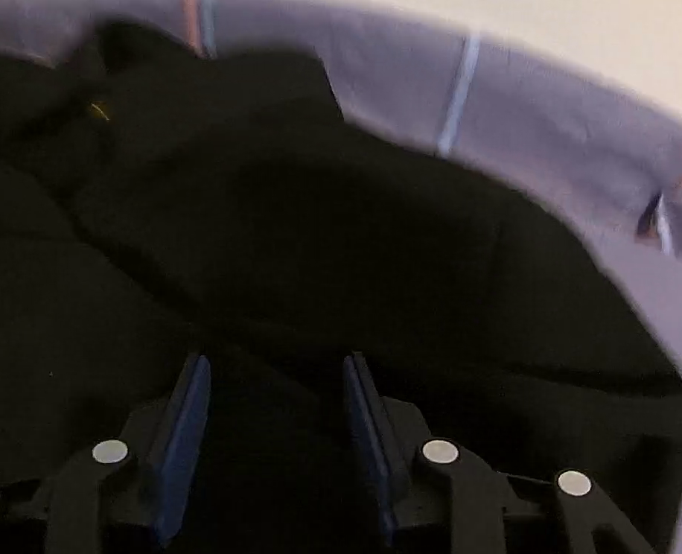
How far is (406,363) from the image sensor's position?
0.121 metres

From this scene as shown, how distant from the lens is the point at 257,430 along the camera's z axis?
0.107 metres

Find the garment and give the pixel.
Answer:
(272, 219)

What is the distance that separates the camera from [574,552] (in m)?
0.053

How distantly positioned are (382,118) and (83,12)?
23.0cm

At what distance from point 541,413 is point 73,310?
13.6 cm

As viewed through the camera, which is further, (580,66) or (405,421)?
(580,66)

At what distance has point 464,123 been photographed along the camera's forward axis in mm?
249

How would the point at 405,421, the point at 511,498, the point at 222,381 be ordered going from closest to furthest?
the point at 511,498 → the point at 405,421 → the point at 222,381

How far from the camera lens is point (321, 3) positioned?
23.3 cm

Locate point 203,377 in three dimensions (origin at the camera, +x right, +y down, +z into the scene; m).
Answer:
(-0.031, 0.024, 0.102)

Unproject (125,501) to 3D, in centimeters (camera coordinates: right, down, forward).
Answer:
(-3.4, 3.7, 6.3)

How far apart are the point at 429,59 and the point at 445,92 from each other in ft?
0.068

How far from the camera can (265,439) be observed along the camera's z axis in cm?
10.6

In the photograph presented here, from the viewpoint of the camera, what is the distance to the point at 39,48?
0.897 feet

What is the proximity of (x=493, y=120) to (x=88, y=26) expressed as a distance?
0.283 metres

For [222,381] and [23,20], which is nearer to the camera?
[222,381]

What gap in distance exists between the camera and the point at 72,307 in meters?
0.118
